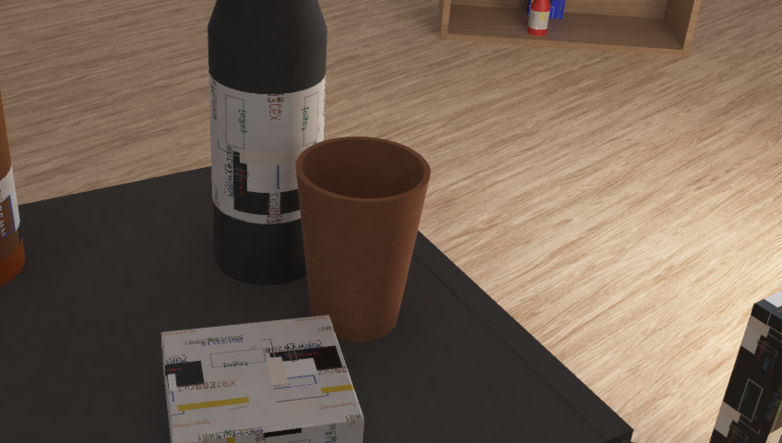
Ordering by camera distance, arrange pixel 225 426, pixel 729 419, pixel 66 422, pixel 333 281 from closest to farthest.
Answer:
pixel 225 426 → pixel 66 422 → pixel 333 281 → pixel 729 419

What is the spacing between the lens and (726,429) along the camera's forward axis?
3.289ft

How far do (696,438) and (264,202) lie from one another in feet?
2.74

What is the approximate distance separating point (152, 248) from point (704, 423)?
853 mm

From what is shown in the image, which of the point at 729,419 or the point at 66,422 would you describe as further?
the point at 729,419

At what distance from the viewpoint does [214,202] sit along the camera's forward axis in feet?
1.78

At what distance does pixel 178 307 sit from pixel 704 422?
86.7 cm

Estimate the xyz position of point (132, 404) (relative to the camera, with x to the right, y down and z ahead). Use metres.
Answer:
(-0.120, 0.085, 0.462)

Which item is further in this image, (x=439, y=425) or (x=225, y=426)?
(x=439, y=425)

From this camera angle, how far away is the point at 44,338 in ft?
1.63

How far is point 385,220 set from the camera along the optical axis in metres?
0.47

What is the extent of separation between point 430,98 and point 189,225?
1399mm

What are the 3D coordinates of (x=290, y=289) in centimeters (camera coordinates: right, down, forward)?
(-5.5, 3.7, 54.8)

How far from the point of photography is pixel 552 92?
2.02 metres

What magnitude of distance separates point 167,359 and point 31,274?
0.14m

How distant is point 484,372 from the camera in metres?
0.50

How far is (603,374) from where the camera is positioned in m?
1.27

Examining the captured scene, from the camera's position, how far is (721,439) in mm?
1011

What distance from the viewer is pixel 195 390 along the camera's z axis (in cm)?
43.2

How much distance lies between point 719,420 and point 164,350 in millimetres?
718

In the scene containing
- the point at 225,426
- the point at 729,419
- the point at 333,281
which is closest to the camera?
the point at 225,426

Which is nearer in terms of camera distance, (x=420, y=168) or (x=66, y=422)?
(x=66, y=422)

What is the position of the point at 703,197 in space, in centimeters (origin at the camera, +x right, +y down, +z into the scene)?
(53.0, -4.0, 169.0)
